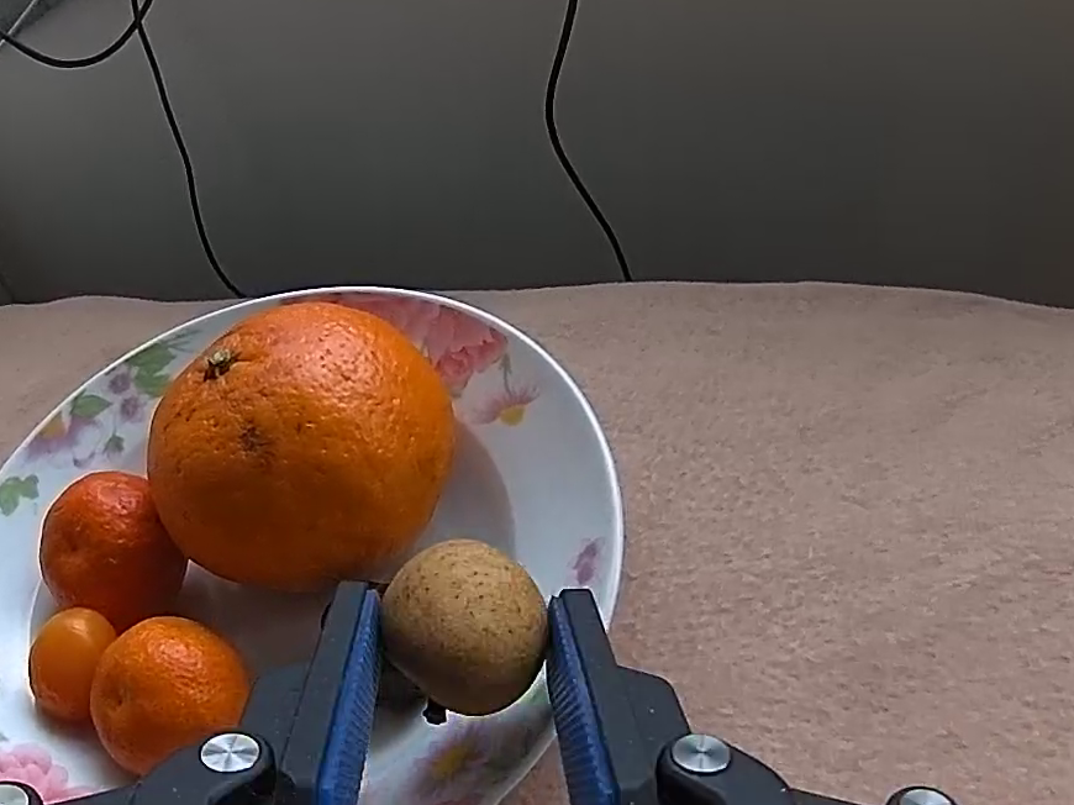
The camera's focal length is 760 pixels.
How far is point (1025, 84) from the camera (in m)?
0.26
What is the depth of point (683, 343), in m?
0.23
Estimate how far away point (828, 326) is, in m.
0.22
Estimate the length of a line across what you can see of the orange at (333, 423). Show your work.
Actual size ≈ 6.9 cm
Edges: (189, 554), (416, 349)
Size in the image = √((416 − 189)² + (554 − 349)²) = 306 px
